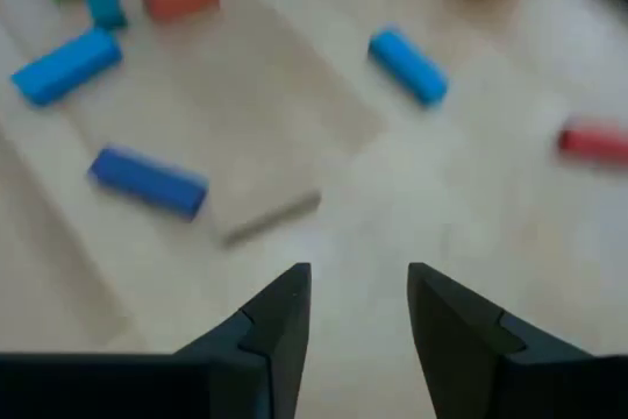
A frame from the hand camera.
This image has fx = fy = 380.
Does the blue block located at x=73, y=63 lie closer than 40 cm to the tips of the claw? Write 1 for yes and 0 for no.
1

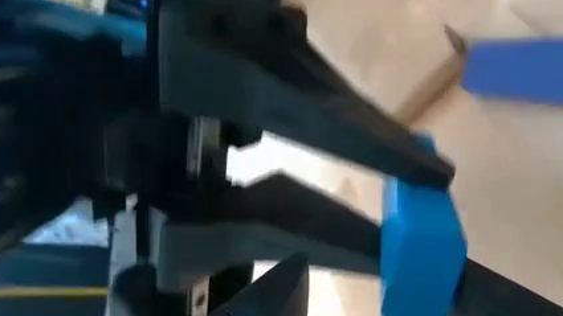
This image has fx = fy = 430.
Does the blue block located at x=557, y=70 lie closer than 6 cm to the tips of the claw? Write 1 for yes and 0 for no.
0

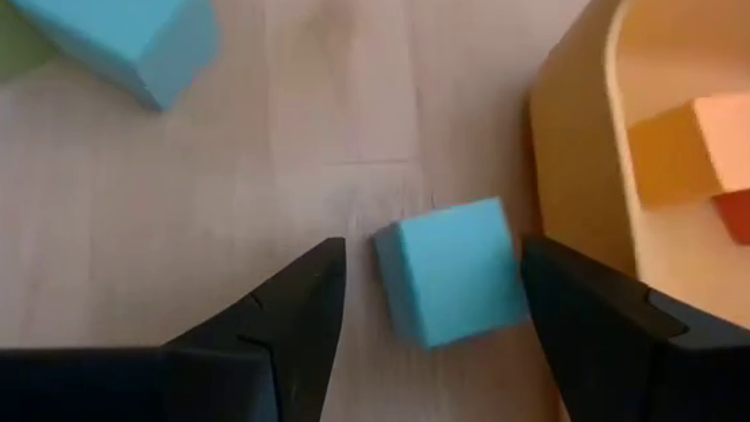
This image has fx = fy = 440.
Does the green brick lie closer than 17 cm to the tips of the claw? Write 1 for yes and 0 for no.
1

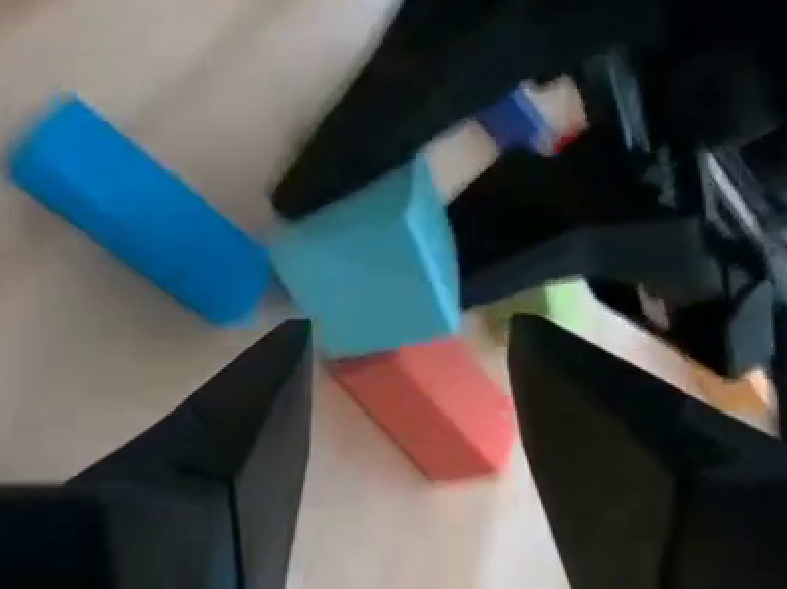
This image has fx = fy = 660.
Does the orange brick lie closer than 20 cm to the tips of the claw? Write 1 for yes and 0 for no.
1

